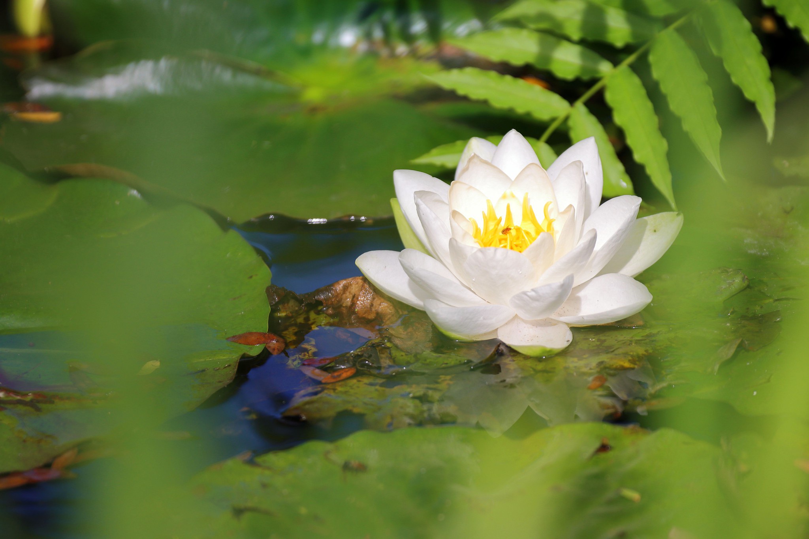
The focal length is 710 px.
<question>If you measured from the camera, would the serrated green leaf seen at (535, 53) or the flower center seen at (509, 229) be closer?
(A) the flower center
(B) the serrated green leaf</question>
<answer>A</answer>
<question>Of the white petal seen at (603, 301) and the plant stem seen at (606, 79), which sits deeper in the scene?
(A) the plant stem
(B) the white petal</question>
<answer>A</answer>
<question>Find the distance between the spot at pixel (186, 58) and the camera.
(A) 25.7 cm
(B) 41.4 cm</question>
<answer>B</answer>
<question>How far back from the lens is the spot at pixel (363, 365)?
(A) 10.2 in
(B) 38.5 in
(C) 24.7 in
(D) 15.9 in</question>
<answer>A</answer>
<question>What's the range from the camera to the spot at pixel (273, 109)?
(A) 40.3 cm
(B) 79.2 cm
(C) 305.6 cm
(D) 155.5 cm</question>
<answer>A</answer>
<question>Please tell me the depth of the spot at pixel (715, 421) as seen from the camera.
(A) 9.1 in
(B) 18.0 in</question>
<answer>A</answer>
